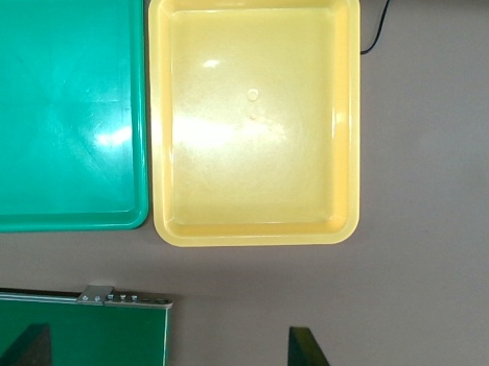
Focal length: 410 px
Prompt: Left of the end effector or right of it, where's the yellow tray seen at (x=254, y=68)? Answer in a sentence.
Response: I'm going with right.

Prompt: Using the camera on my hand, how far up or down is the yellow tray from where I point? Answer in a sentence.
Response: Jog 17.6 centimetres up.

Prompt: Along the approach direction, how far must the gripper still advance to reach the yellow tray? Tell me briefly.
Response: Something like 39.3 centimetres.

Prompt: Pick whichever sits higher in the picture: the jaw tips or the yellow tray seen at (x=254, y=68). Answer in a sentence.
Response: In the picture, the yellow tray seen at (x=254, y=68) appears higher than the jaw tips.

